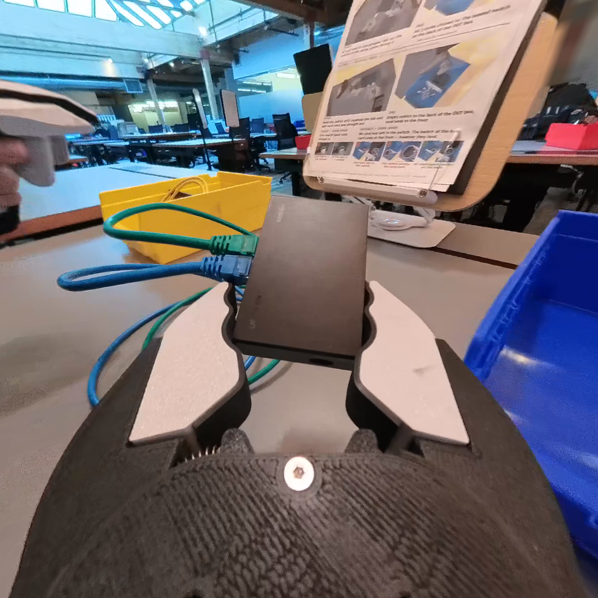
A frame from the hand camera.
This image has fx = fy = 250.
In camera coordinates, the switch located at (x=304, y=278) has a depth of 11.2 centimeters.
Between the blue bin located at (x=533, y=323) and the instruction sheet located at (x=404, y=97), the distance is 37.4 centimeters.
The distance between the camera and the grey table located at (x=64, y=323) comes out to 32.2 centimeters.
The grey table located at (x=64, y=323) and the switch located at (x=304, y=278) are 37.1 centimeters apart.
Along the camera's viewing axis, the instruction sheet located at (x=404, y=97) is 39.3 centimeters out.
